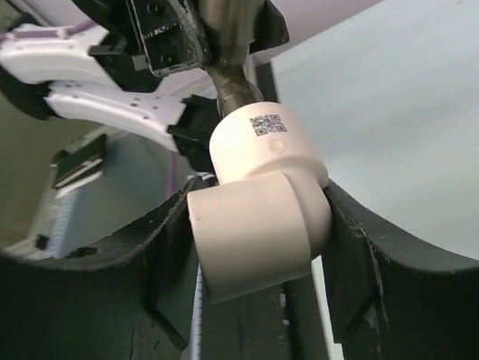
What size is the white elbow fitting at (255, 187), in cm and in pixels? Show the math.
Physical span ≈ 6.4 cm
Endpoints: (237, 109), (279, 283)
Span in the image = √((279 - 237)² + (283 - 109)²) = 179 px
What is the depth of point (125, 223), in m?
0.636
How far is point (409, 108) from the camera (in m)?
0.479
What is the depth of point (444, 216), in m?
0.377
